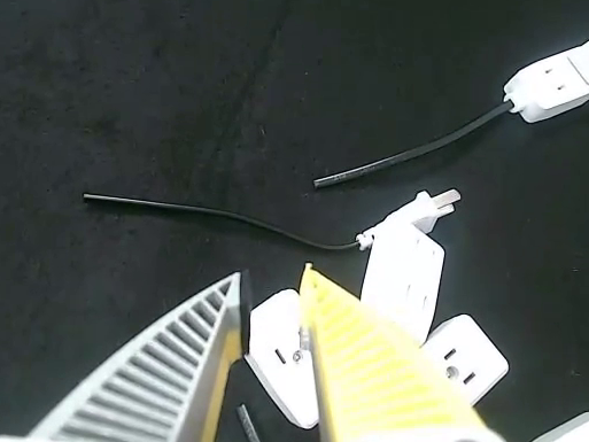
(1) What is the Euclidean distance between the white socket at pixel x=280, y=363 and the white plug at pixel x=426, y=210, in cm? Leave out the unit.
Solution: 9.8
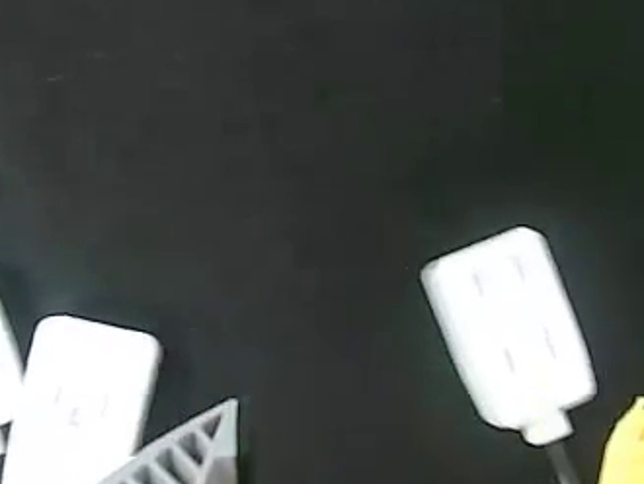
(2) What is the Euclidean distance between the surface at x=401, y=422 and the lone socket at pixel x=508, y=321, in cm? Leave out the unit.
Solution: 4.1
